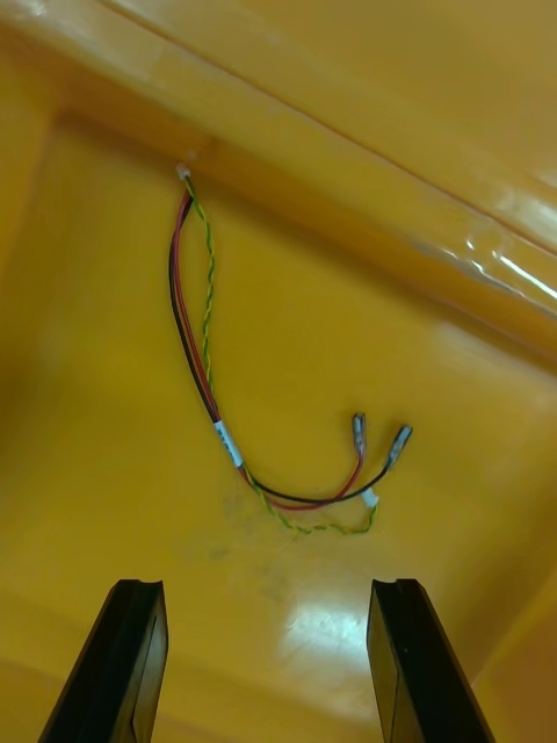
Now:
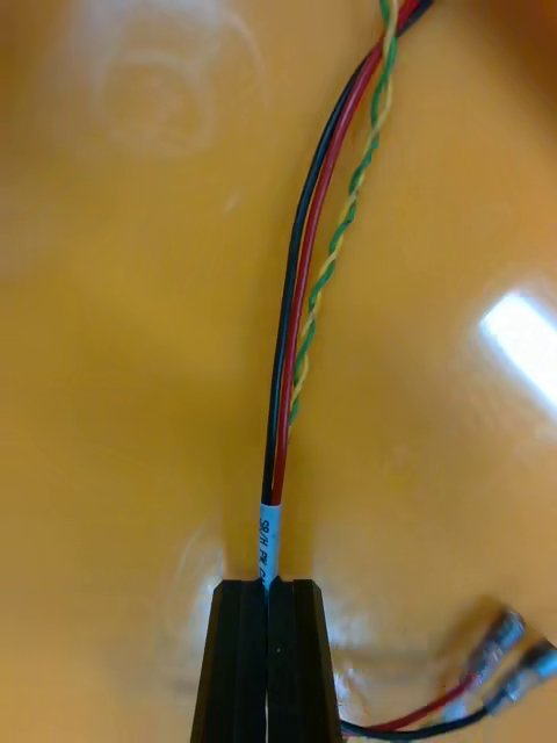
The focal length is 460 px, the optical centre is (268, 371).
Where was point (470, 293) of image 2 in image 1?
[276, 308]
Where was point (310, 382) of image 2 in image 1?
[220, 368]
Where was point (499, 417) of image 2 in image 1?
[314, 359]
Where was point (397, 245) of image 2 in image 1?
[236, 297]
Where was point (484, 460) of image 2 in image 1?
[315, 382]
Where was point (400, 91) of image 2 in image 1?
[215, 237]
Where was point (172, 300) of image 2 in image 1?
[148, 349]
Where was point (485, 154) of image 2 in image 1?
[259, 250]
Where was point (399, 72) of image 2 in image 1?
[212, 230]
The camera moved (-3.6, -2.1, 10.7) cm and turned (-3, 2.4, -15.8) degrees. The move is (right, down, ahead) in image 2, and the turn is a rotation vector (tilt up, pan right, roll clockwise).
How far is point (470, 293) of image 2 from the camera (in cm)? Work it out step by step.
Same point in image 1: (276, 308)
Lens distortion: small
With the camera's turn undone = (276, 308) rotated by (3, -2.4, 15.8) degrees = (277, 286)
Shift in x = 277 - 470 = -193 px
Pixels from centre = 277 - 268 = 9 px
Depth = (focal length · move right - pixels from centre · move ahead) / shift = (460 · (-3.6) - 9 · 10.7) / (-193) = (-1656 - 96.3) / (-193) = -1752.3 / (-193) = 9.1 cm
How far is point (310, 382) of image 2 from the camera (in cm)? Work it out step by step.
Same point in image 1: (220, 368)
Lens distortion: small
With the camera's turn undone = (220, 368) rotated by (3, -2.4, 15.8) degrees = (206, 328)
Shift in x = 206 - 310 = -104 px
Pixels from centre = 206 - 268 = -62 px
Depth = (focal length · move right - pixels from centre · move ahead) / shift = (460 · (-3.6) - (-62) · 10.7) / (-104) = (-1656 - (-663.4)) / (-104) = -992.6 / (-104) = 9.5 cm
